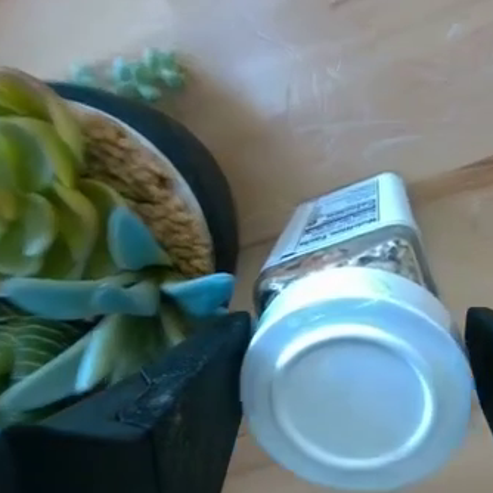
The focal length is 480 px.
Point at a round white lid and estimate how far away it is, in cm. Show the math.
Pixel: (356, 380)
Edges: (244, 362), (469, 395)
Size in the image = sqrt((469 - 244)^2 + (395 - 362)^2) = 227 px
True size ≈ 4.1 cm
Distance = focal length * true size / size in the image = 480 * 4.1 / 227 = 8.7 cm
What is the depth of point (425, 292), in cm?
8.9
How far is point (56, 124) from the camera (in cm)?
11.3
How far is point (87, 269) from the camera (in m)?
0.12
